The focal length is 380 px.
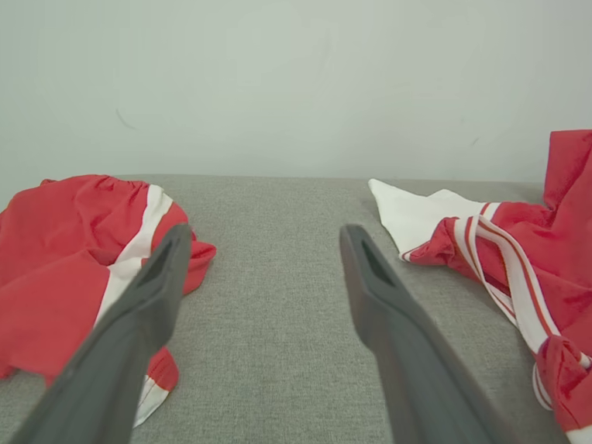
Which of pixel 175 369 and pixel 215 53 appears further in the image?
pixel 215 53

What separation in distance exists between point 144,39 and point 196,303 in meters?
0.408

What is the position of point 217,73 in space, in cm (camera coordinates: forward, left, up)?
(53.3, 11.5, 21.6)

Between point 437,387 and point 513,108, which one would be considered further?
point 513,108

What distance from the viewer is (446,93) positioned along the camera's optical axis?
1.918ft

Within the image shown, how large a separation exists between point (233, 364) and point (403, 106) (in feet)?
1.578

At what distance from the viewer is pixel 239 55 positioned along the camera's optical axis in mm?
523

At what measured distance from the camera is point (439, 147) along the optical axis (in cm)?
63.4

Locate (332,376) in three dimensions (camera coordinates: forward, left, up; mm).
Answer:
(244, -21, -96)

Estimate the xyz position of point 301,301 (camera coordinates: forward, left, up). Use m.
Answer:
(0.290, -0.003, -0.060)

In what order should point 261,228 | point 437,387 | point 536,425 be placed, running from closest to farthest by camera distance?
point 437,387, point 536,425, point 261,228

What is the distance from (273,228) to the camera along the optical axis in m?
0.365

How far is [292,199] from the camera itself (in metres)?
0.416

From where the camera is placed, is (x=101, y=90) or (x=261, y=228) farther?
(x=101, y=90)

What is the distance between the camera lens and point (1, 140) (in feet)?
1.813

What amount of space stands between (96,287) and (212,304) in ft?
0.273

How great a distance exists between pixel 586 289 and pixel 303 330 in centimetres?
19.6

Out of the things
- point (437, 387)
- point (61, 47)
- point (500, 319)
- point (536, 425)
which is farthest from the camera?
point (61, 47)

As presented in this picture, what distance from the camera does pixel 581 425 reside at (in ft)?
0.629

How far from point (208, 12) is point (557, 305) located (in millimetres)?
500

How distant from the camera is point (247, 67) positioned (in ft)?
1.751

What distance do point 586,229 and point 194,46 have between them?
0.496m

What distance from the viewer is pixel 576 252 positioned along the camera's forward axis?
345 millimetres
